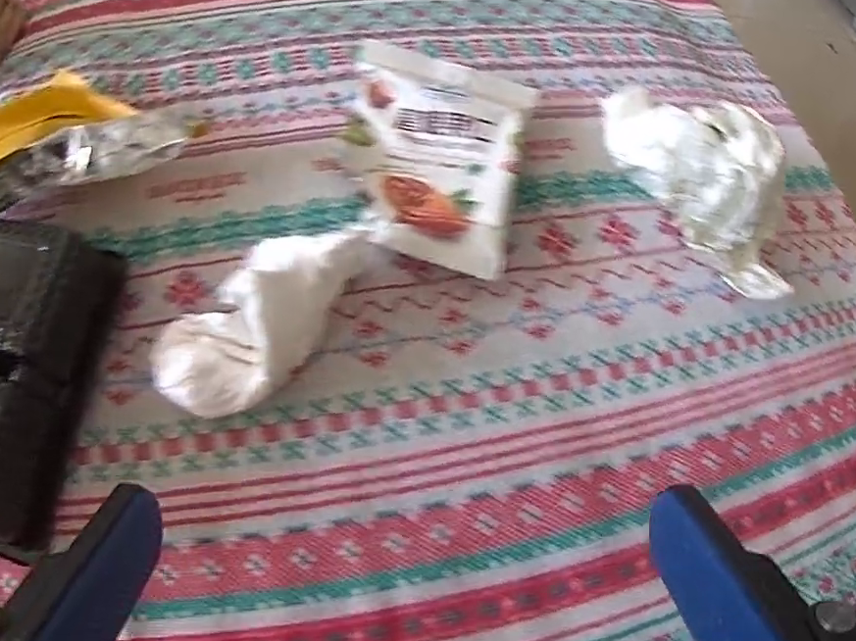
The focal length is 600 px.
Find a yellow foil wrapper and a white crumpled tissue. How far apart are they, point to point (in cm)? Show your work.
Yellow foil wrapper: pixel (7, 159), depth ~ 17.2 cm
White crumpled tissue: pixel (262, 334), depth ~ 16.7 cm
Offset in the image plane ~ 11.6 cm
Depth offset = 17.2 - 16.7 = 0.5 cm
Straight-line distance = sqrt(offset in the image plane**2 + depth offset**2) = sqrt(11.6**2 + 0.5**2) = 11.6 cm
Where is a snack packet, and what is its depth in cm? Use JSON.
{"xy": [439, 159], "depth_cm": 23.2}
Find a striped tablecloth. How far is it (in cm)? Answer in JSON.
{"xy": [429, 393], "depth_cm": 19.7}
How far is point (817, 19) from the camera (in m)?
0.94
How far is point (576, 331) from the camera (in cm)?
21.1
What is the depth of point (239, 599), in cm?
16.4
